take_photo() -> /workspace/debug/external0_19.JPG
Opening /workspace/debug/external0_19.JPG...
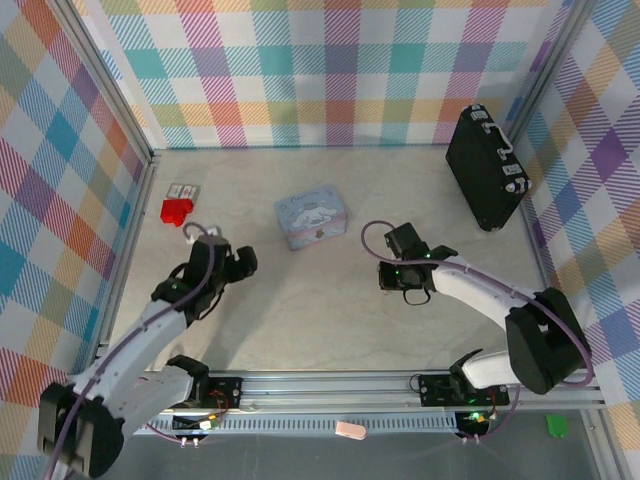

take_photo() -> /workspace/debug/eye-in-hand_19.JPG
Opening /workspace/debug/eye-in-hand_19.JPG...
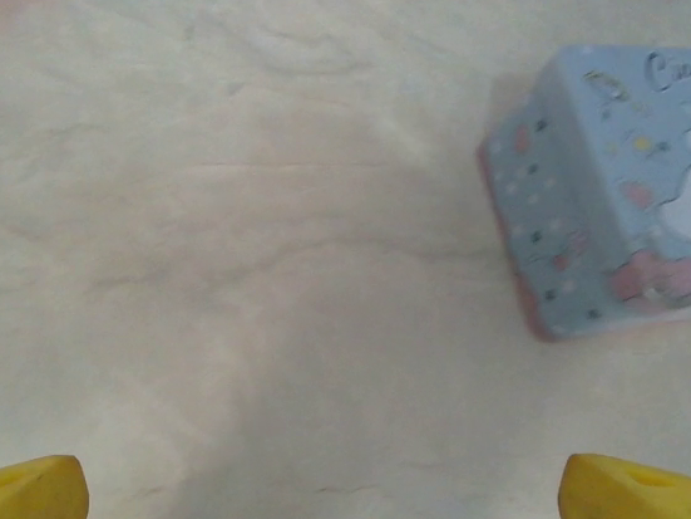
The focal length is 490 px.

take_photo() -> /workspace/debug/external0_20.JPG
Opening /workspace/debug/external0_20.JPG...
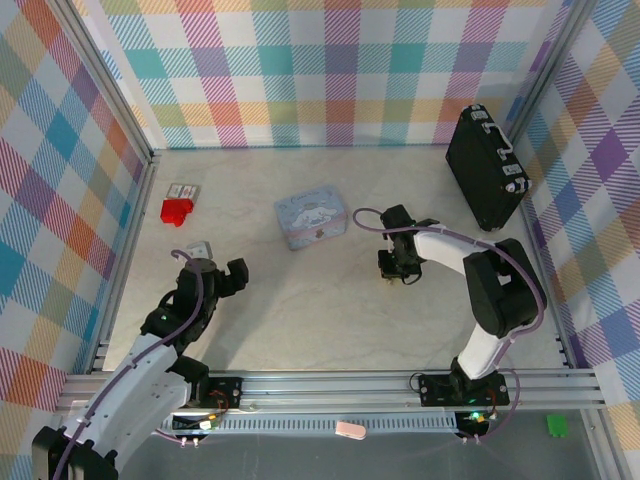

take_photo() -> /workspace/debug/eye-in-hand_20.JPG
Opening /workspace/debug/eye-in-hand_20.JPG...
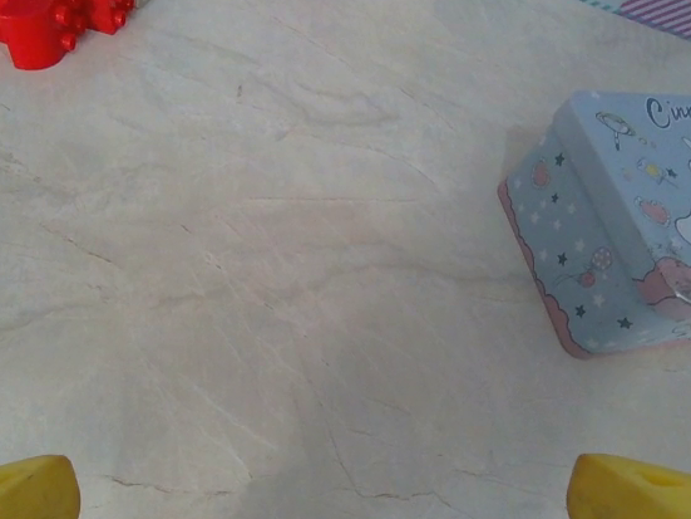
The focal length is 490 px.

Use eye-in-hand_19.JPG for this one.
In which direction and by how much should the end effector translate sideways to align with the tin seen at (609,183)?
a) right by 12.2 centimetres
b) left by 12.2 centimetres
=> a) right by 12.2 centimetres
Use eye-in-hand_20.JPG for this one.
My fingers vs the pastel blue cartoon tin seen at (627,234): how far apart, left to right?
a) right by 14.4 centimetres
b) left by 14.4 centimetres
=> a) right by 14.4 centimetres
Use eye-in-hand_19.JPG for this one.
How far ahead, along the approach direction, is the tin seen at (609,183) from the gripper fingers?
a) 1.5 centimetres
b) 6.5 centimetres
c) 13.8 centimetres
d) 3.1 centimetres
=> c) 13.8 centimetres
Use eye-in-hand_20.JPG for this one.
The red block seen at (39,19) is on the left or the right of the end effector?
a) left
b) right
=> a) left
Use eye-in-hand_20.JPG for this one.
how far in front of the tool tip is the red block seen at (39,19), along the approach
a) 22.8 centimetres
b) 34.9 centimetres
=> a) 22.8 centimetres
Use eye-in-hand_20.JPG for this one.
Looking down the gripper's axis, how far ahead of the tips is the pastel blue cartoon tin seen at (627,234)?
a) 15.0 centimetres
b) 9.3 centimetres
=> a) 15.0 centimetres
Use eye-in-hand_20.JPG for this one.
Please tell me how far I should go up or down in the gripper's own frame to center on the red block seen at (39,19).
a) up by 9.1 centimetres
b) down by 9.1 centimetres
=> a) up by 9.1 centimetres
